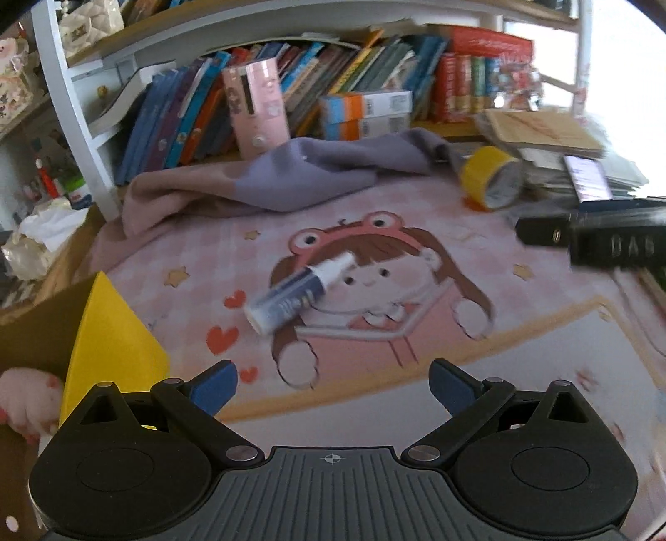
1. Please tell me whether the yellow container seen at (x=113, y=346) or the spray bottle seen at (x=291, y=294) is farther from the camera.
As for the yellow container seen at (x=113, y=346) and the spray bottle seen at (x=291, y=294), the farther away is the spray bottle.
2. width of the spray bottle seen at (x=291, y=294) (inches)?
A grasp on the spray bottle seen at (x=291, y=294) requires a jaw opening of about 1.2 in.
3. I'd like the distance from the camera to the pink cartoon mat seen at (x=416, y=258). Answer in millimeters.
Along the camera's viewing axis, the pink cartoon mat seen at (x=416, y=258) is 326 mm out.
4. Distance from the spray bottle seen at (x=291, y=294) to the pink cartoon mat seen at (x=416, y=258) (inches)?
The vector from the pink cartoon mat seen at (x=416, y=258) to the spray bottle seen at (x=291, y=294) has a length of 5.6 in.
